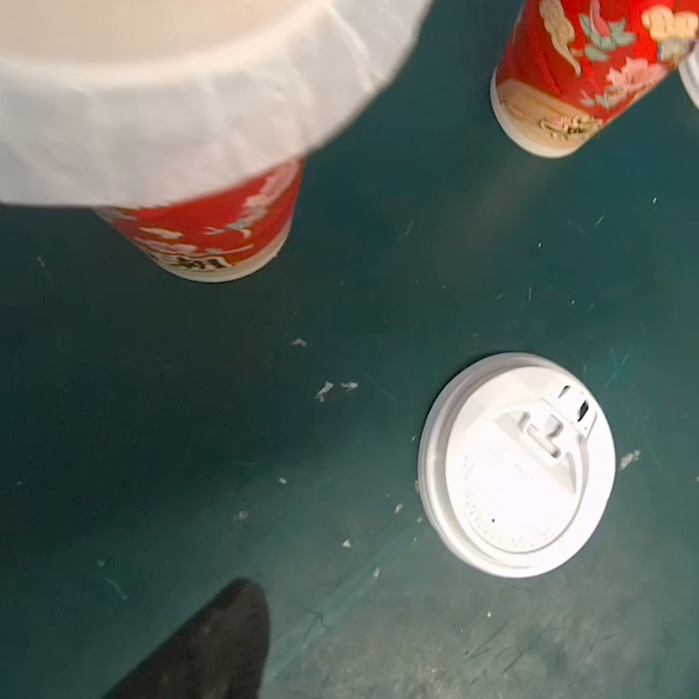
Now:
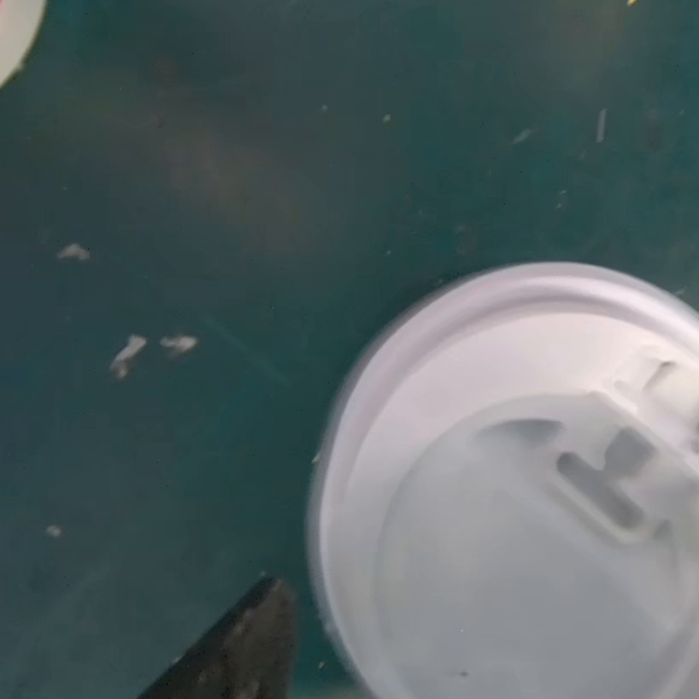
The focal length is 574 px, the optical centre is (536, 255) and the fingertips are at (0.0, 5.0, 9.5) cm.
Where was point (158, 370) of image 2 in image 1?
[340, 397]
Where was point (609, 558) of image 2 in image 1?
[547, 465]
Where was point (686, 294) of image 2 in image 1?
[564, 363]
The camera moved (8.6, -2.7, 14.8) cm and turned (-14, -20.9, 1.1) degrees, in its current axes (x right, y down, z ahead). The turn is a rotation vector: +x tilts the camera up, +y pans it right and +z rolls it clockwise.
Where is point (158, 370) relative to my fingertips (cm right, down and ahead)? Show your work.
In image 1: (340, 397)
Lens distortion: small
With the camera's turn undone = (340, 397) rotated by (14, 20.9, -1.1) degrees = (561, 250)
Shift in x = 561 - 158 = 403 px
Pixels from centre = 561 - 536 = 25 px
Depth = (focal length · move right - pixels from centre · move ahead) / shift = (574 · 8.6 - 25 · 14.8) / 403 = (4936.4 - 370) / 403 = 4566.4 / 403 = 11.3 cm
Right of the camera ≈ -7.4 cm
Down from the camera ≈ 2.1 cm
Offset = (right, down, depth) - fingertips = (-7.4, 2.1, 11.3) - (0.0, 5.0, 9.5) = (-7.4, -2.9, 1.8) cm
Between the fingers? no
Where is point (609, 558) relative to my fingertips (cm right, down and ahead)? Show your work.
In image 1: (547, 465)
Lens distortion: small
With the camera's turn undone = (547, 465) rotated by (14, 20.9, -1.1) degrees = (765, 322)
Shift in y = 322 - 558 = -236 px
Pixels from centre = 322 - 255 = 67 px
Depth = (focal length · move down - pixels from centre · move ahead) / shift = (574 · (-2.7) - 67 · 14.8) / (-236) = (-1549.8 - 991.6) / (-236) = -2541.4 / (-236) = 10.8 cm
Right of the camera ≈ 1.4 cm
Down from the camera ≈ 5.3 cm
Offset = (right, down, depth) - fingertips = (1.4, 5.3, 10.8) - (0.0, 5.0, 9.5) = (1.4, 0.3, 1.3) cm
Between the fingers? maybe
